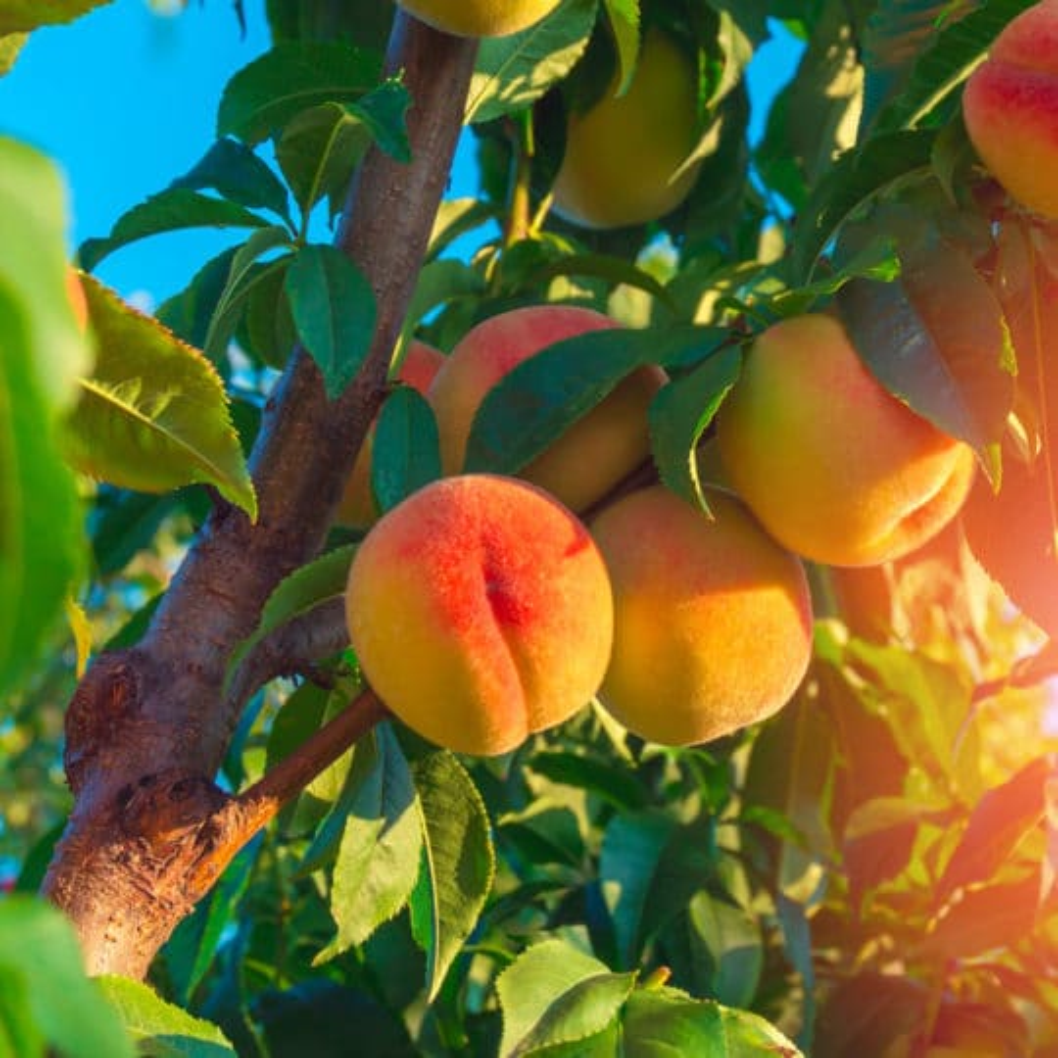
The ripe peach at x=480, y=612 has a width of 3 inches.
